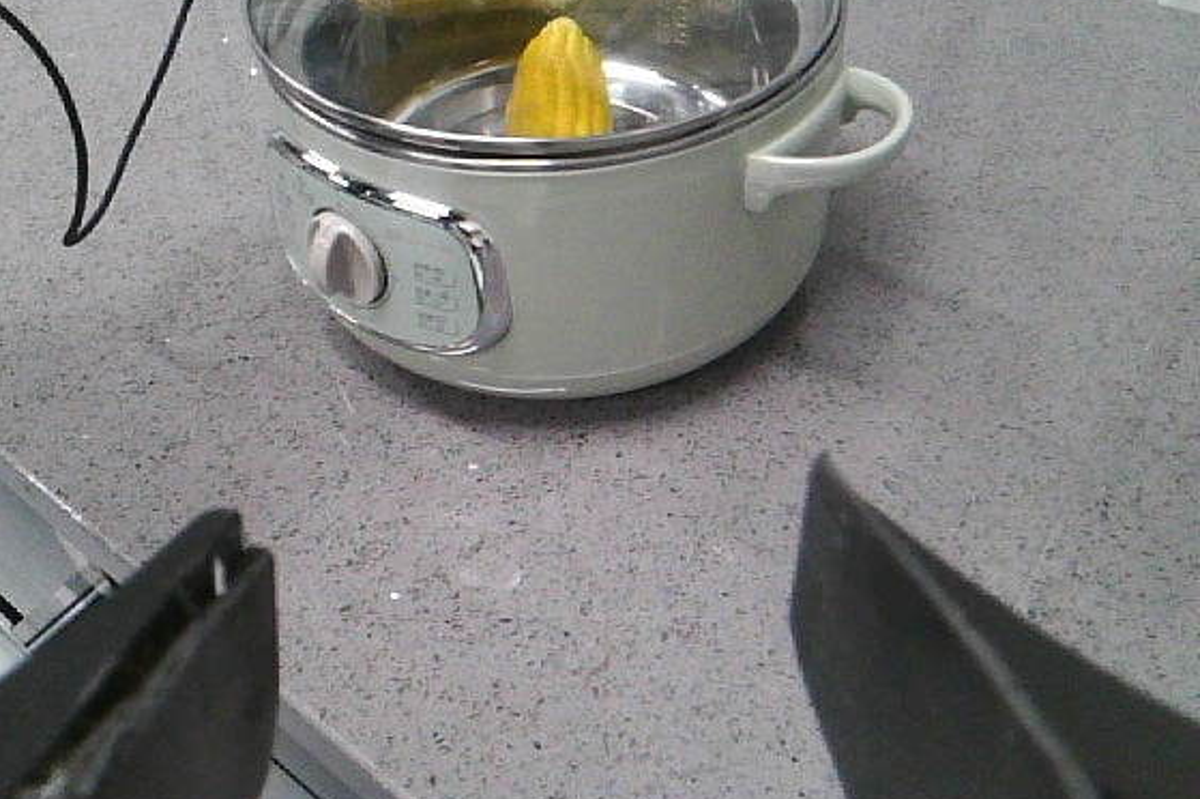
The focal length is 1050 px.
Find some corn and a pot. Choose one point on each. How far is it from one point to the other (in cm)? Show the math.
Corn: at (559, 99), depth ≈ 45.9 cm
Pot: at (595, 265), depth ≈ 37.6 cm
Offset across the image ≈ 7.4 cm
Depth offset = 45.9 - 37.6 = 8.3 cm
Straight-line distance = √(offset across the image² + depth offset²) = √(7.4² + 8.3²) = 11.1 cm
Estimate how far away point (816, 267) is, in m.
0.505
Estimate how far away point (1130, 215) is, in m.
0.518
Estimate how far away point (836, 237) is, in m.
0.520
